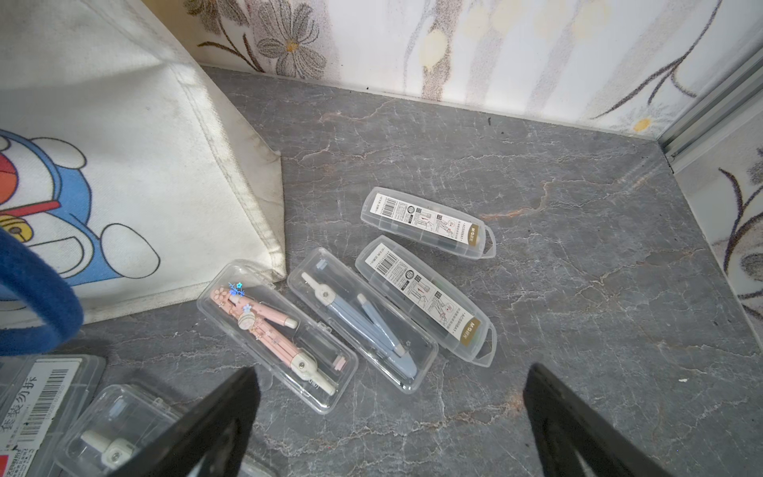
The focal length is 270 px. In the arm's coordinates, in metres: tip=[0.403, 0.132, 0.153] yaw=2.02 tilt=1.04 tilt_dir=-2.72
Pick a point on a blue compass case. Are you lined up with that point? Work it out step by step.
Blue compass case: at (359, 322)
Spot straight below the gripper: (378, 405)
Offset right in the image ~ -0.019 m
Offset up in the image ~ 0.057 m
Image right, in the arm's axes = (cos(yaw), sin(yaw)) = (cos(2.02), sin(2.02)) = (-0.434, 0.901)
Image up, in the arm's axes = (-sin(yaw), cos(yaw)) = (-0.901, -0.434)
Move = offset right * image right + offset up * image up = -0.019 * (-0.434, 0.901) + 0.057 * (-0.901, -0.434) = (-0.043, -0.042) m
Target = tip + move = (0.403, 0.132) + (-0.043, -0.042) = (0.360, 0.090) m
Distance to move = sqrt((-0.043)**2 + (-0.042)**2) = 0.060 m
Lined up (within 0.02 m)? 0.060 >= 0.02, so no
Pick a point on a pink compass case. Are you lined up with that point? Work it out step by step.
Pink compass case: at (277, 334)
Spot straight below the gripper: (378, 405)
Offset right in the image ~ -0.086 m
Offset up in the image ~ 0.043 m
Image right, in the arm's axes = (cos(yaw), sin(yaw)) = (cos(2.02), sin(2.02)) = (-0.434, 0.901)
Image up, in the arm's axes = (-sin(yaw), cos(yaw)) = (-0.901, -0.434)
Move = offset right * image right + offset up * image up = -0.086 * (-0.434, 0.901) + 0.043 * (-0.901, -0.434) = (-0.001, -0.096) m
Target = tip + move = (0.403, 0.132) + (-0.001, -0.096) = (0.402, 0.036) m
Distance to move = sqrt((-0.001)**2 + (-0.096)**2) = 0.096 m
Lined up (within 0.02 m)? 0.096 >= 0.02, so no
